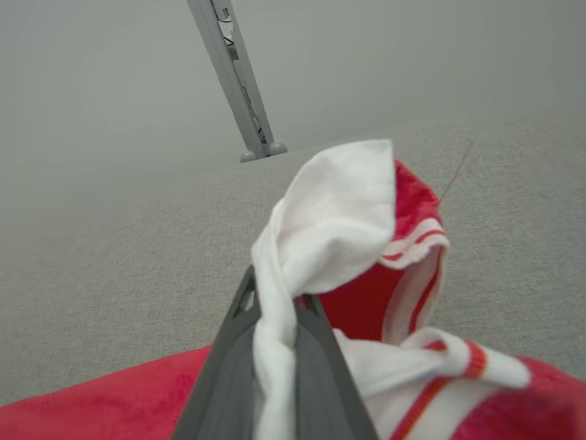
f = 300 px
<question>If I'm looking through this camera, how far away is the spot at x=284, y=84? Reply in plain English.</question>
<answer>About 60.8 cm.</answer>
<question>which is nearer, the spot at x=561, y=292 or the spot at x=182, y=190
Reply in plain English.</question>
<answer>Going with the spot at x=561, y=292.</answer>
<question>How far is the spot at x=91, y=353 from where the picture was taken? Reply in plain English.</question>
<answer>Roughly 22.7 cm from the viewpoint.</answer>
<question>Tell me if the spot at x=126, y=94 is nearer to the camera than 100 cm. Reply YES or NO.</question>
<answer>YES</answer>
<question>Which object has the greater depth, the spot at x=0, y=376 or the spot at x=251, y=97? Reply in plain English.</question>
<answer>Farther: the spot at x=251, y=97</answer>
<question>What is the Euclidean distance between the spot at x=182, y=190 and the spot at x=91, y=353? Reply in plain English.</question>
<answer>Around 22.0 cm, point to point.</answer>
